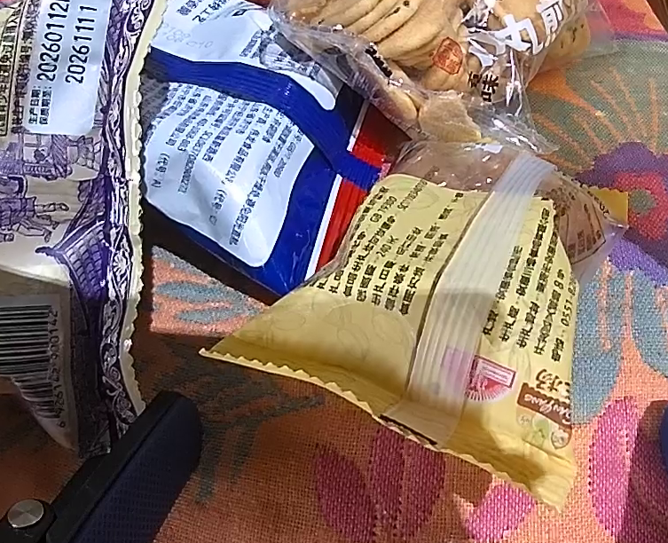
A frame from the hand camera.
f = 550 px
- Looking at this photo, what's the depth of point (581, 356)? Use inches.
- Looks like 4.3 inches.
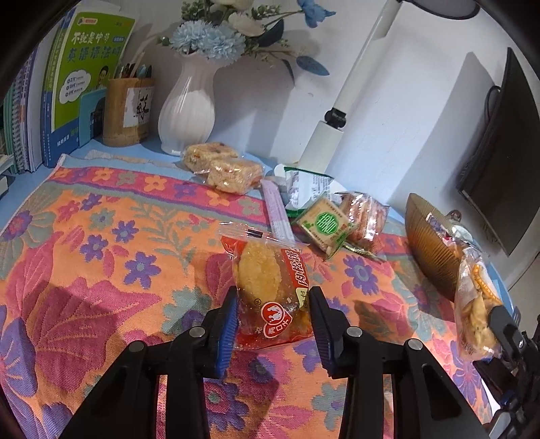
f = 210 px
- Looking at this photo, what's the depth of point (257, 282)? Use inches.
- Looks like 4.3 inches.
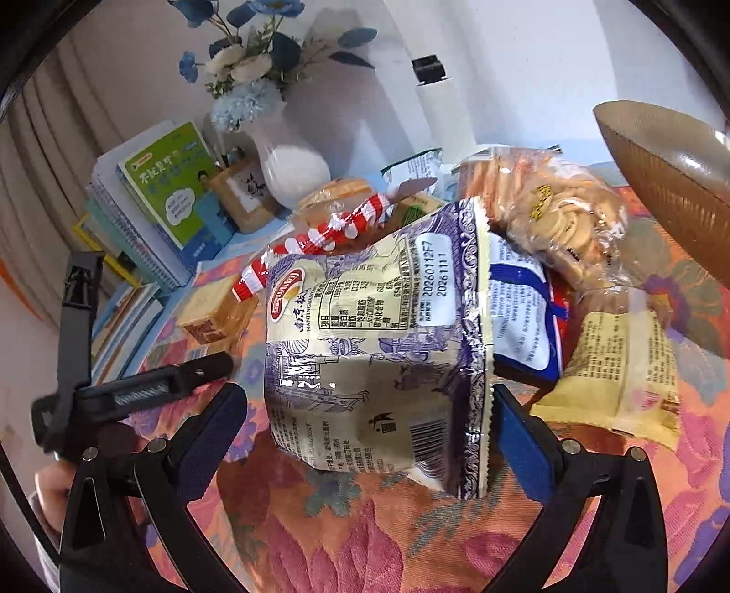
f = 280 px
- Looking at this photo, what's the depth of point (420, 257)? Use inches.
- Looks like 4.0 inches.
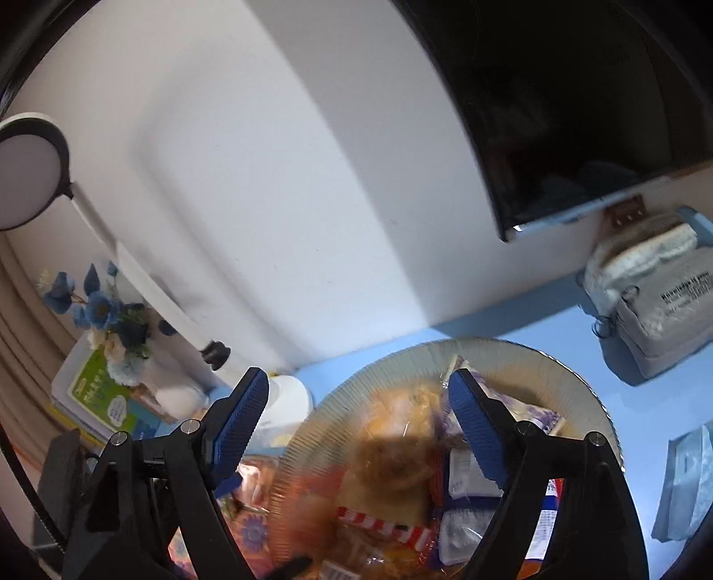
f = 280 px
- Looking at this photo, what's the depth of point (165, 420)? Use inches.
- Looks like 18.9 inches.
